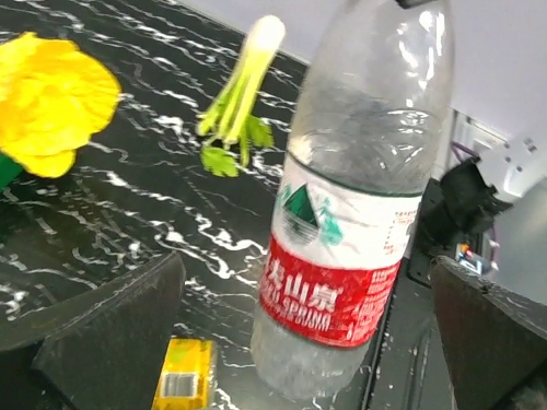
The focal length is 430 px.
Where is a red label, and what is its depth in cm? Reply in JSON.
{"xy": [330, 305], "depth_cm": 18.0}
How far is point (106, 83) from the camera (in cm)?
47.9
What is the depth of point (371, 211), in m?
0.16
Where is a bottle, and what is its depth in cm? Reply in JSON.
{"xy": [371, 108], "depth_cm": 15.3}
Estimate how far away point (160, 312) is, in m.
0.13
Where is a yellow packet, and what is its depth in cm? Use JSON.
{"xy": [187, 381], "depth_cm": 39.3}
